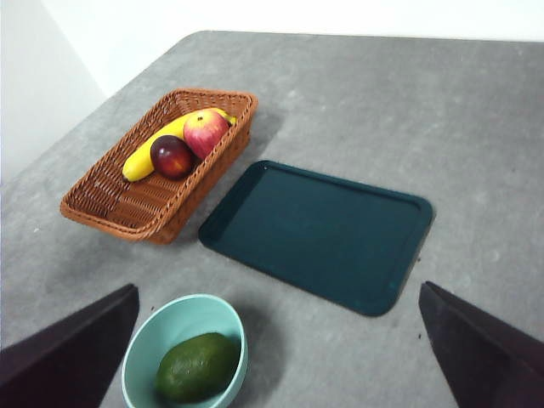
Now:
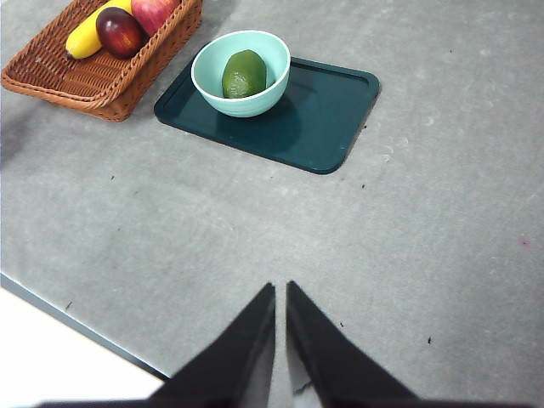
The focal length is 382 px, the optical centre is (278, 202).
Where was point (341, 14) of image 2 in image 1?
[388, 130]
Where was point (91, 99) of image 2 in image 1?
[137, 231]
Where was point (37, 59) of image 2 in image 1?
[96, 184]
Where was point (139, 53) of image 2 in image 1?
[186, 182]
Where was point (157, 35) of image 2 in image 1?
[205, 163]
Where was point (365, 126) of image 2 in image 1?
[419, 258]
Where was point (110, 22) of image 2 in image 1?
[162, 150]
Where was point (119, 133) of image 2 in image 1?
[164, 257]
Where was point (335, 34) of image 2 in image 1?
[382, 151]
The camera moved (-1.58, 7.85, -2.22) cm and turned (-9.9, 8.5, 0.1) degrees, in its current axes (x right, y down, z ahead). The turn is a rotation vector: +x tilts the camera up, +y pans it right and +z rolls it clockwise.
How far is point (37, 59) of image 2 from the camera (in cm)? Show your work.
Same point in image 1: (96, 184)
Lens distortion: small
Without the rotation = (96, 184) rotated by (9.9, -8.5, -0.1) degrees = (15, 112)
Parallax in y = 112 − 59 = 53 px
Pixels from centre = 112 − 202 = -90 px
Depth = (focal length × move down − pixels from centre × move ahead) / parallax = (382 × 7.85 − (-90) × (-2.22)) / 53 = (2998.7 − 199.8) / 53 = 2798.9 / 53 = 52.8 cm
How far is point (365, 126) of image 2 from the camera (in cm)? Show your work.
Same point in image 1: (419, 258)
Lens distortion: small
Without the rotation = (419, 258) rotated by (9.9, -8.5, -0.1) degrees = (356, 190)
Parallax in y = 190 − 126 = 64 px
Pixels from centre = 190 − 202 = -12 px
Depth = (focal length × move down − pixels from centre × move ahead) / parallax = (382 × 7.85 − (-12) × (-2.22)) / 64 = (2998.7 − 26.64) / 64 = 2972.06 / 64 = 46.4 cm
